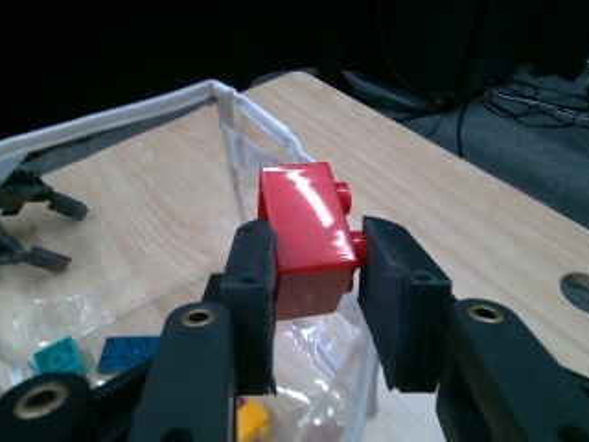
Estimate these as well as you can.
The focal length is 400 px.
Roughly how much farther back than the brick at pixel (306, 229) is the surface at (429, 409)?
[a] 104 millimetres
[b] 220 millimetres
[b]
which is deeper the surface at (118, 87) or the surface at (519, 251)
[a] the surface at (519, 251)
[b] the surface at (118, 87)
[b]
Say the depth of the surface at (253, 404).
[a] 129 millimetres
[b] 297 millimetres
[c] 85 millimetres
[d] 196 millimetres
[b]
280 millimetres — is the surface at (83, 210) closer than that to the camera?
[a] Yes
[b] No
[b]
